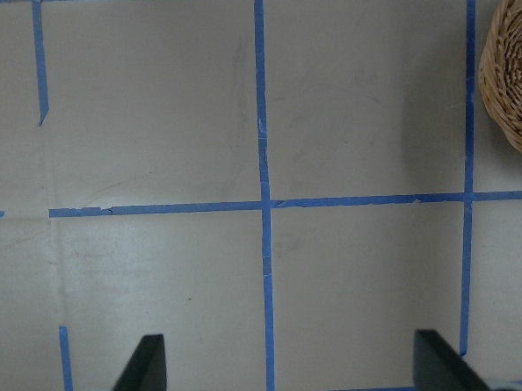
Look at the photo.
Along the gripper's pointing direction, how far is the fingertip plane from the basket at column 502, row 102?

About 9.5in.

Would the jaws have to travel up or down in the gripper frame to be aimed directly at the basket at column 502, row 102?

You'd move up.

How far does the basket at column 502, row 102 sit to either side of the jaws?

About 8.8in right, I think.

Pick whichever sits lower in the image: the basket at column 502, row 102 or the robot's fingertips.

The robot's fingertips are lower in the image.

